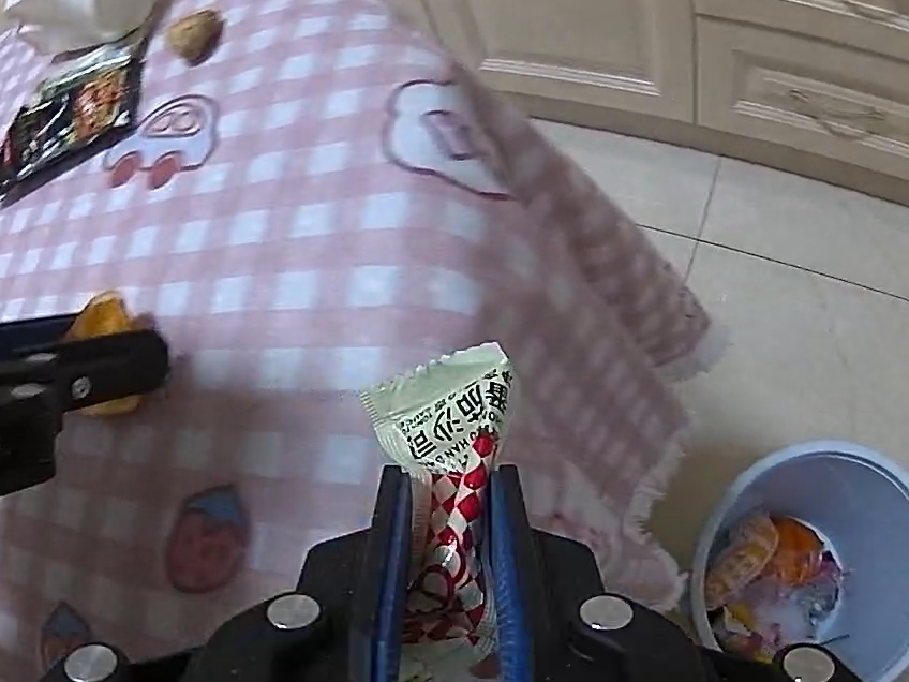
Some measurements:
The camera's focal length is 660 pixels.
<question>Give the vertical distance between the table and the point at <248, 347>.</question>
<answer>0.000 m</answer>
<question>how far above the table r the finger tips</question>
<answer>0.019 m</answer>
